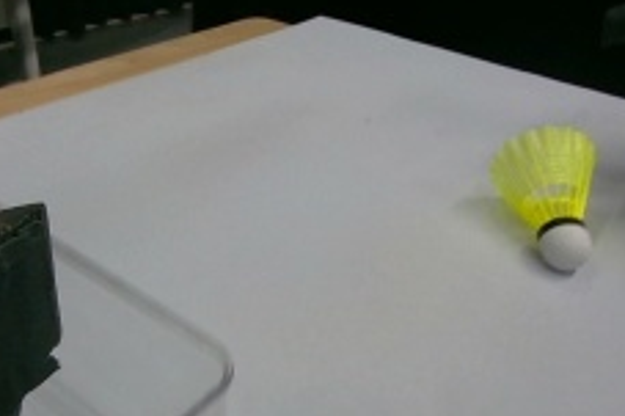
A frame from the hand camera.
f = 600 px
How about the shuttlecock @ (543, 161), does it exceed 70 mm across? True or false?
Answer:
false
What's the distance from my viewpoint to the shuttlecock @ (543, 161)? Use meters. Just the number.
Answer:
0.351
